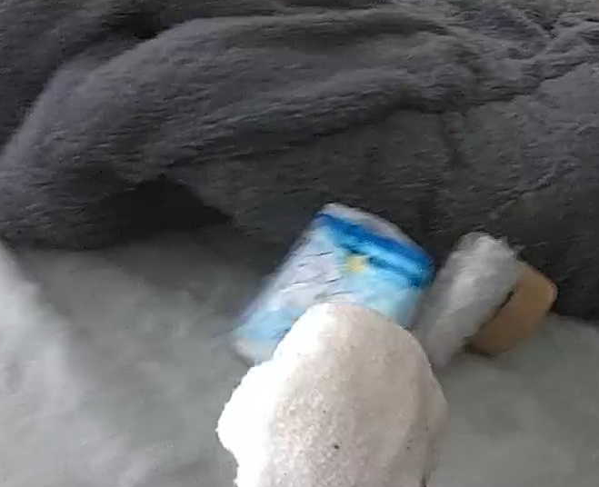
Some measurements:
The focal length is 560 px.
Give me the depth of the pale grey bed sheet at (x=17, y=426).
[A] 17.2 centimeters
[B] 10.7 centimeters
A
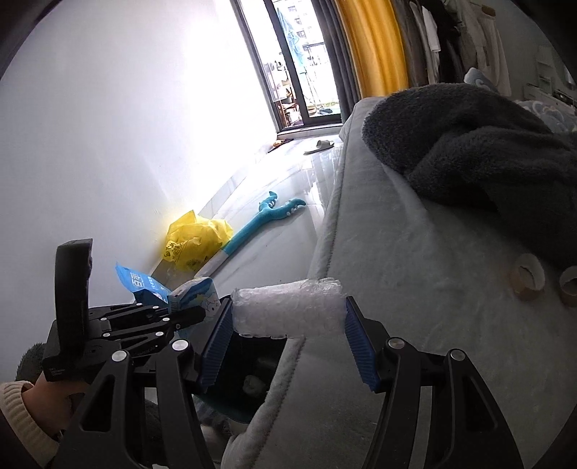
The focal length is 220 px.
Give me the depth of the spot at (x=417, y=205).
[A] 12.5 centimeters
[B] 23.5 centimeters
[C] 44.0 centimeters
B
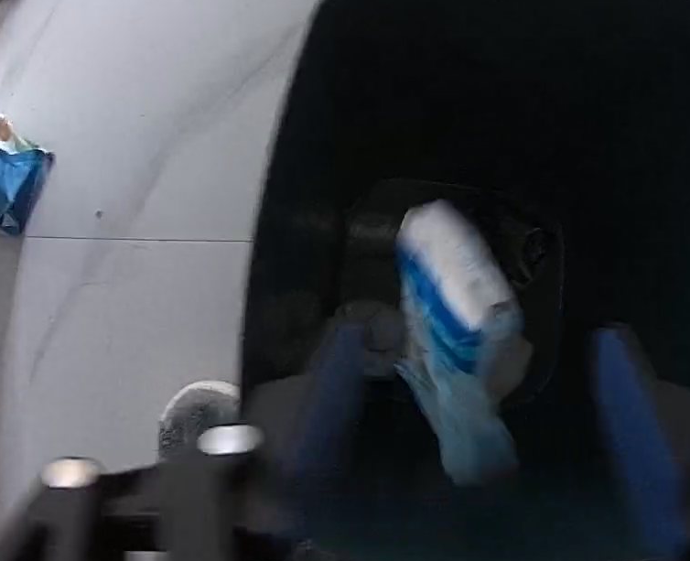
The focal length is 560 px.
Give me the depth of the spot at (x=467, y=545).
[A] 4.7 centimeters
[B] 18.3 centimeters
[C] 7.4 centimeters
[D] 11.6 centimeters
B
